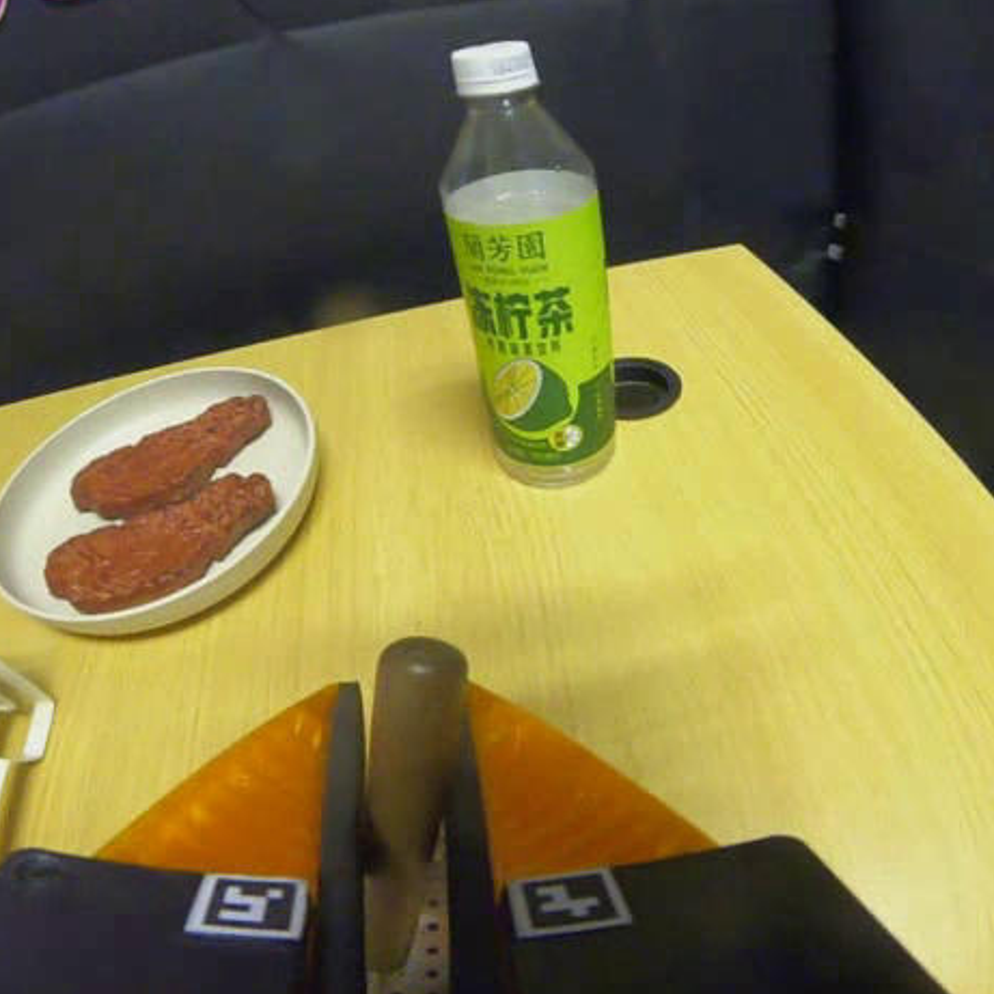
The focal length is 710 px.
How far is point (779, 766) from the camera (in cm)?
18.4
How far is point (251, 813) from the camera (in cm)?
8.9
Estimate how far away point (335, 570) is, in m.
0.311
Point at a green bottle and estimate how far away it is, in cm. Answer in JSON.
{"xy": [520, 188], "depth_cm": 23.9}
